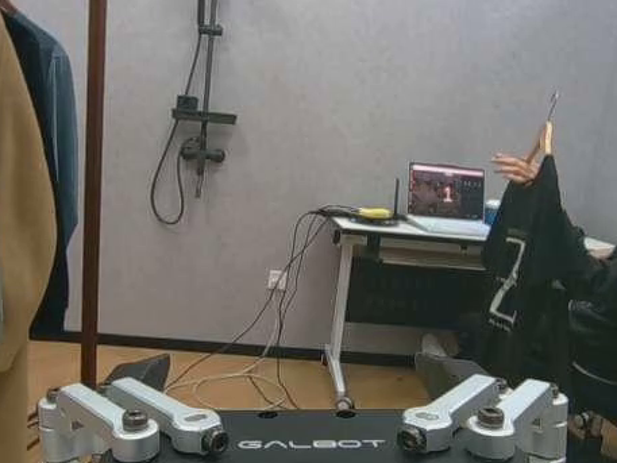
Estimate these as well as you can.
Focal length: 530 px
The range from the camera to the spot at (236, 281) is 2.5 m.
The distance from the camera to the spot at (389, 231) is 2.0 m.
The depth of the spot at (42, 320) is 1.1 m.
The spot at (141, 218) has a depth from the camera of 2.4 m.
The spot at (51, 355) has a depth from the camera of 2.3 m.
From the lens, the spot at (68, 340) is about 2.4 m away.
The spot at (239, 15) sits 2.3 m from the camera.
